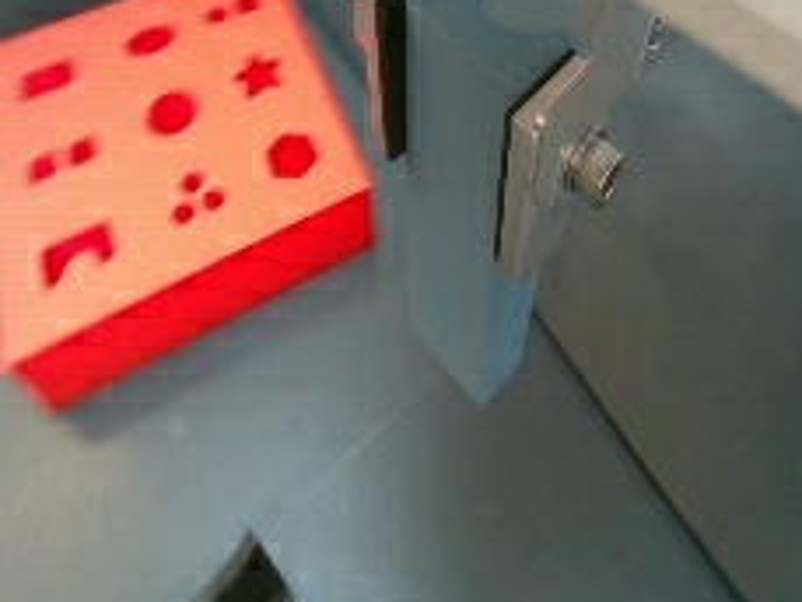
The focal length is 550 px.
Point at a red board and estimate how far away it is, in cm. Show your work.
Position in the image: (180, 159)
Opposite edges: (78, 18), (213, 326)
Apparent size = √((213 - 78)² + (326 - 18)²) = 336 px
Real size ≈ 23.2 cm
Distance = focal length · real size / apparent size = 550 · 23.2 / 336 = 38.0 cm
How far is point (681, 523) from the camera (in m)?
0.33
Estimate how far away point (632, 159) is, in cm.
34.5
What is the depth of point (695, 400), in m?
0.32
